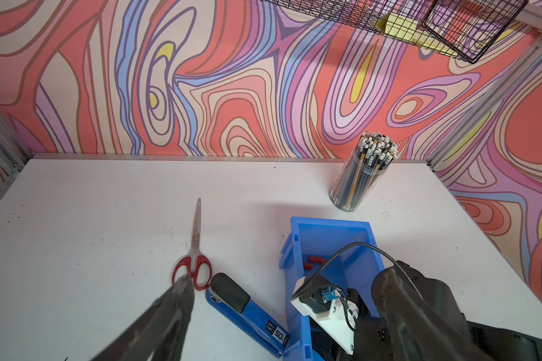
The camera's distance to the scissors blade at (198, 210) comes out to 45.9 centimetres.
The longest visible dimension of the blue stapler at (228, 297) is 14.2 centimetres.
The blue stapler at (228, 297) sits 31.8 centimetres from the camera.
